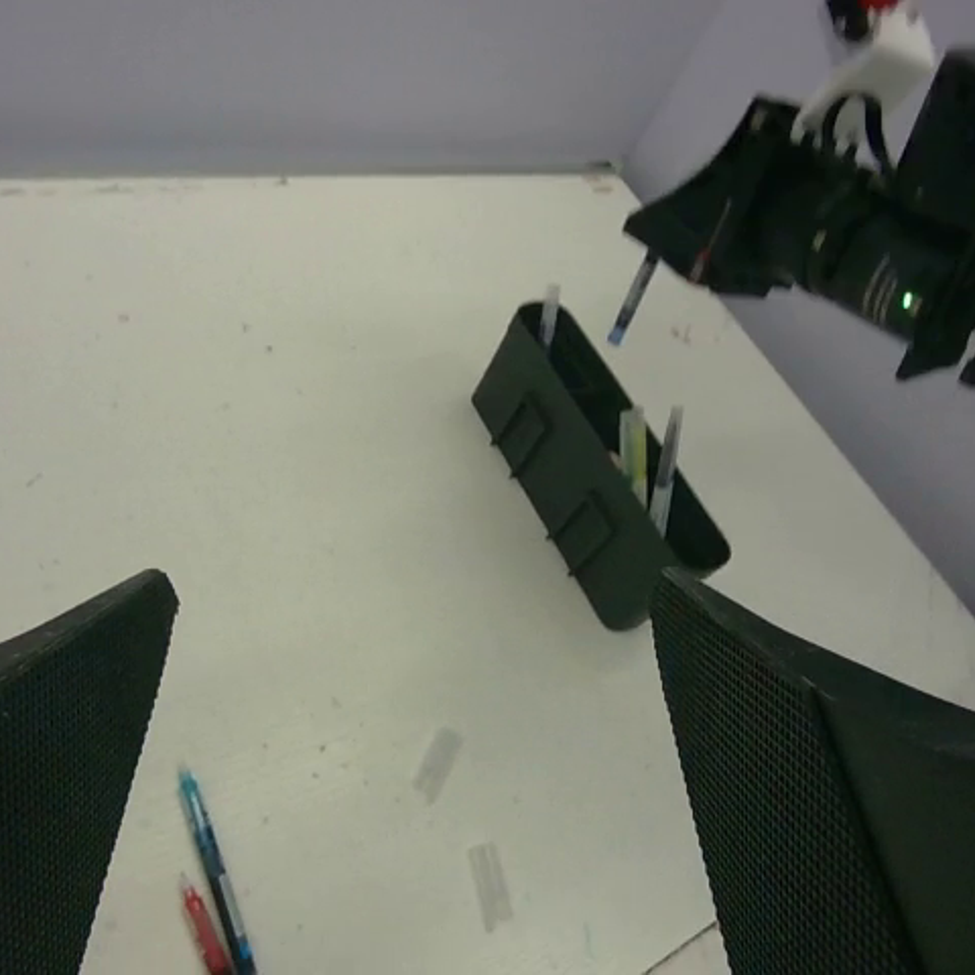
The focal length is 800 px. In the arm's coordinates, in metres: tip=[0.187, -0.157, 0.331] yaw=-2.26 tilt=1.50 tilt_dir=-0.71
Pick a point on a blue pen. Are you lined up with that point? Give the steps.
Blue pen: at (234, 929)
Going straight down, the gripper lands at: (221, 920)
Offset right in the image ~ 0.007 m
Offset up in the image ~ -0.004 m
Image right, in the arm's axes = (cos(yaw), sin(yaw)) = (cos(-2.26), sin(-2.26)) = (-0.636, -0.772)
Image up, in the arm's axes = (-sin(yaw), cos(yaw)) = (0.772, -0.636)
Move = offset right * image right + offset up * image up = 0.007 * (-0.636, -0.772) + (-0.004) * (0.772, -0.636) = (-0.008, -0.003) m
New position = tip + move = (0.187, -0.157) + (-0.008, -0.003) = (0.179, -0.160) m
Length of the move = sqrt((-0.008)**2 + (-0.003)**2) = 0.009 m
Lined up (within 0.02 m)? 0.009 < 0.02, so yes
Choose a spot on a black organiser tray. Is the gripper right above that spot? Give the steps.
Black organiser tray: at (549, 405)
Going straight down, the gripper lands at: (221, 920)
Offset right in the image ~ 0.173 m
Offset up in the image ~ 0.331 m
Image right, in the arm's axes = (cos(yaw), sin(yaw)) = (cos(-2.26), sin(-2.26)) = (-0.636, -0.772)
Image up, in the arm's axes = (-sin(yaw), cos(yaw)) = (0.772, -0.636)
Move = offset right * image right + offset up * image up = 0.173 * (-0.636, -0.772) + 0.331 * (0.772, -0.636) = (0.146, -0.344) m
New position = tip + move = (0.187, -0.157) + (0.146, -0.344) = (0.333, -0.501) m
Length of the move = sqrt(0.146**2 + (-0.344)**2) = 0.374 m
Lined up (within 0.02 m)? 0.374 >= 0.02, so no
